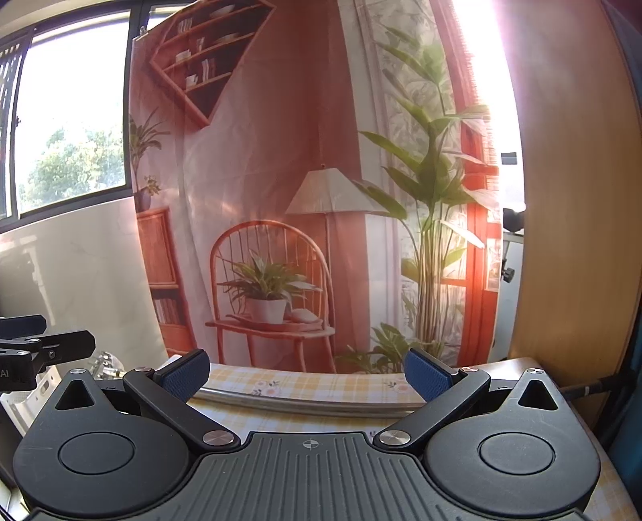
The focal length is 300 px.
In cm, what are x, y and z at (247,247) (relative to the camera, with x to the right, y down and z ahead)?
(-18.5, -10.1, 91.7)

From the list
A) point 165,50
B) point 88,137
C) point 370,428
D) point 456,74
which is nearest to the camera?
point 370,428

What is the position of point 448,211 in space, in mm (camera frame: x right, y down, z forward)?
(374, -182, 718)

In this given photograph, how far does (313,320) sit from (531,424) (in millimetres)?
891

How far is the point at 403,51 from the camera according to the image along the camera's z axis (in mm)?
613

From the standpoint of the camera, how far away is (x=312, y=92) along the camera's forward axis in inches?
28.33

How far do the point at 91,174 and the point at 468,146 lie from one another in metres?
1.695

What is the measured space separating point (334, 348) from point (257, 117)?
0.751 meters

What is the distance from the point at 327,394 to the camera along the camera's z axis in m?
0.566

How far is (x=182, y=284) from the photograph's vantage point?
1030mm

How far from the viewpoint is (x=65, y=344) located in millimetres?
141

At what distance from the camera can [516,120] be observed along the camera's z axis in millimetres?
488

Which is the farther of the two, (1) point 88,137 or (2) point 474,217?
(1) point 88,137

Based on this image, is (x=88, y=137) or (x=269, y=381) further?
(x=88, y=137)

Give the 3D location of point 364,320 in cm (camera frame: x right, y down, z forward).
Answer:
(17.1, 12.1, 88.9)

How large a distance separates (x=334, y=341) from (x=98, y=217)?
116.5cm

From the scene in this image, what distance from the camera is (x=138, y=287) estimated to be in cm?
127.3

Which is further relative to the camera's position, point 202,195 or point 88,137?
point 88,137

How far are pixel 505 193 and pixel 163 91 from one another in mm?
1157

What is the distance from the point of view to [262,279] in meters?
0.937

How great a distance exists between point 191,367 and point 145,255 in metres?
1.106

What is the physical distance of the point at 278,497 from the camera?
0.127 ft

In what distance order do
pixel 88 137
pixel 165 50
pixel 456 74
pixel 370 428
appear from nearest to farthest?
pixel 370 428 → pixel 456 74 → pixel 165 50 → pixel 88 137
